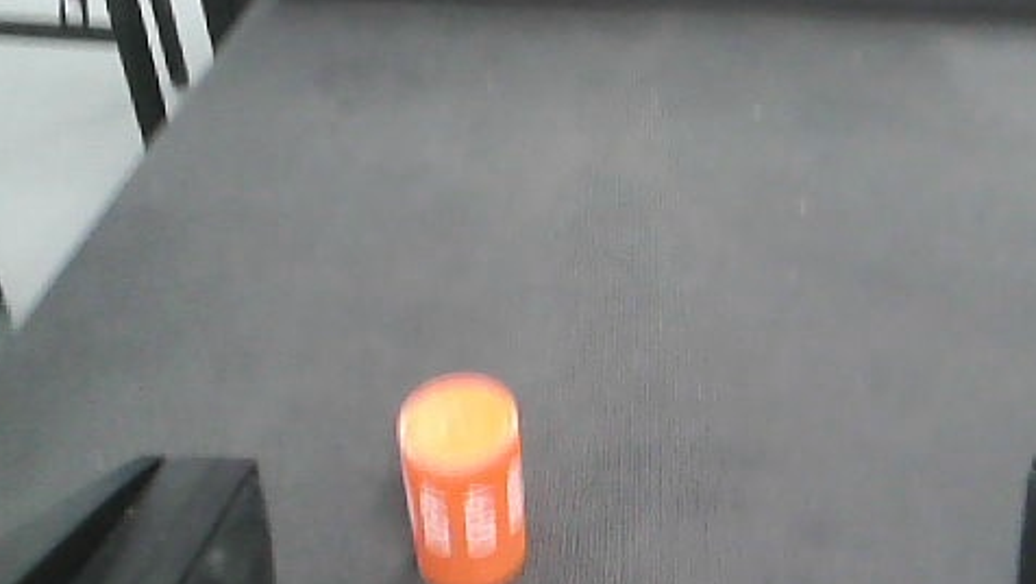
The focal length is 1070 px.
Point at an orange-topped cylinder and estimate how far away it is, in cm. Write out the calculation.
Pixel: (455, 426)
Opposite edges: (409, 491), (522, 483)
Size in pixels = sqrt((522 - 409)^2 + (491 - 483)^2) = 113 px
True size ≈ 4.3 cm
Depth = focal length * true size / size in pixels = 1070 * 4.3 / 113 = 40.7 cm
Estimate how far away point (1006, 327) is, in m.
0.590
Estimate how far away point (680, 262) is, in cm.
62.4
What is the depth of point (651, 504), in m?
0.482
